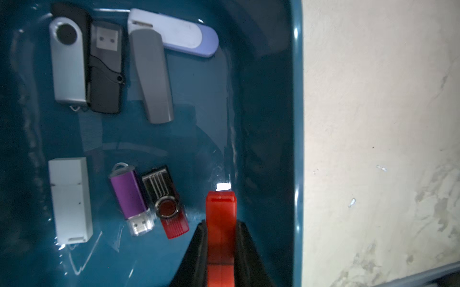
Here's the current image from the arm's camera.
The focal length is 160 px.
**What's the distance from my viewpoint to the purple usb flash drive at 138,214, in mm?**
~118 mm

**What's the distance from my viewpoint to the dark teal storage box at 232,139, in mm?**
~130 mm

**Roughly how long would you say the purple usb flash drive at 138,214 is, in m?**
~0.053 m

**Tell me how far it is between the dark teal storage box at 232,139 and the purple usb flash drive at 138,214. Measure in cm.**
~8.8 cm

